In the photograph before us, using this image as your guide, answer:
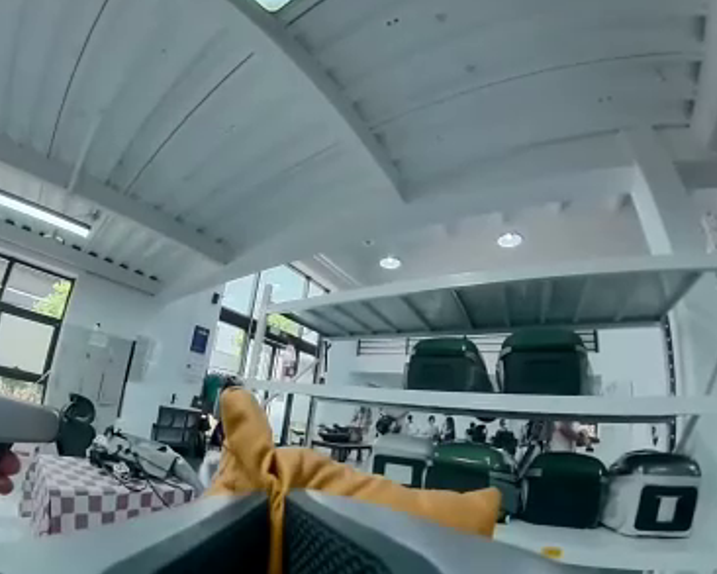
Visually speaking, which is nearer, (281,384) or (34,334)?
(281,384)

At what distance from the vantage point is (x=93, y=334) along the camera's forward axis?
2.611 m

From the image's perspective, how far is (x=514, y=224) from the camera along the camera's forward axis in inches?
208.38

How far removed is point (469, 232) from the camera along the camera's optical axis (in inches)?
223.39

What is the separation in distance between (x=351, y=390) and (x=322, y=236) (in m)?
1.464

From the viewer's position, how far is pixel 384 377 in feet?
22.418

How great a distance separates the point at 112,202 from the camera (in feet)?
6.283

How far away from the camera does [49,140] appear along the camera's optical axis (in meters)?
1.330

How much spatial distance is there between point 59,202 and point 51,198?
0.290ft

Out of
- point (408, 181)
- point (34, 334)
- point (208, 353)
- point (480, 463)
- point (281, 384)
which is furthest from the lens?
point (208, 353)

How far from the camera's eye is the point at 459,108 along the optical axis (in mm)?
1516

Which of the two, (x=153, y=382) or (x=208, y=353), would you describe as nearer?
(x=153, y=382)

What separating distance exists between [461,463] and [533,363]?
1.350ft

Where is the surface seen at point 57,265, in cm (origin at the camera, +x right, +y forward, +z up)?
(-390.7, 268.7, 49.7)

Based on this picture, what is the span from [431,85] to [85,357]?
414.5cm

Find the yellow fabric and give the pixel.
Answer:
(302,482)

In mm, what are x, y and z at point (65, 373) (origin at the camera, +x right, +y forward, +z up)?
(-3337, 2227, -875)

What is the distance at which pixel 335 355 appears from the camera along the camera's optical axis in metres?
7.110
